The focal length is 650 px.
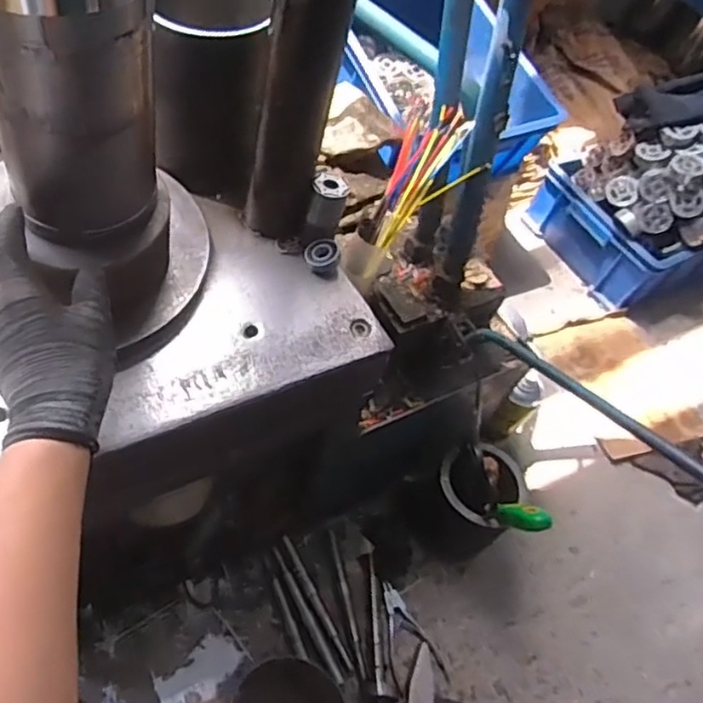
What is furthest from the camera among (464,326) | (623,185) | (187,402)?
(623,185)

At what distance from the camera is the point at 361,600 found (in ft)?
2.990

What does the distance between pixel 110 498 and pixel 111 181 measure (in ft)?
1.633

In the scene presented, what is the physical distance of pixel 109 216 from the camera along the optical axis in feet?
1.604

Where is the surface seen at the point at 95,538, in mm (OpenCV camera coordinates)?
(-338, 237, 817)

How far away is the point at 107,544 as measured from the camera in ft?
2.708

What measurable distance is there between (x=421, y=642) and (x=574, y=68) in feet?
3.892

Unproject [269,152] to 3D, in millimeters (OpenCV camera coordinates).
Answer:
(-82, -188, 583)

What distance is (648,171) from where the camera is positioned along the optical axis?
3.983 ft

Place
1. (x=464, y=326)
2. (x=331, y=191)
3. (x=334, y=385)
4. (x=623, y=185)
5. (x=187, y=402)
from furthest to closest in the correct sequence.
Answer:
(x=623, y=185) → (x=334, y=385) → (x=464, y=326) → (x=331, y=191) → (x=187, y=402)

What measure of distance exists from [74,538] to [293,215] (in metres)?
0.371

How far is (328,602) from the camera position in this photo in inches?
35.42

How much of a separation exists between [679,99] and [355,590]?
0.952 meters

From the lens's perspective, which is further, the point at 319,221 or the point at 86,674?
the point at 86,674

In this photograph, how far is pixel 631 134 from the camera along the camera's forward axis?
123.4 centimetres

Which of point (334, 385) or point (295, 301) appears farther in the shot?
point (334, 385)

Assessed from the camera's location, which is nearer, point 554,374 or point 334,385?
point 554,374

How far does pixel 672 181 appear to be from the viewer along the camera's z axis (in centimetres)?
119.3

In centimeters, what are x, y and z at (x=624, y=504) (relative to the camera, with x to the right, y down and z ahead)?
(38.4, 21.6, 110.2)

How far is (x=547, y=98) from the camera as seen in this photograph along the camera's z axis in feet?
3.521

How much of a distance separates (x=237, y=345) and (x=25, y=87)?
27.9 centimetres

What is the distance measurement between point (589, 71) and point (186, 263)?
1196mm

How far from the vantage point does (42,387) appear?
0.389 metres
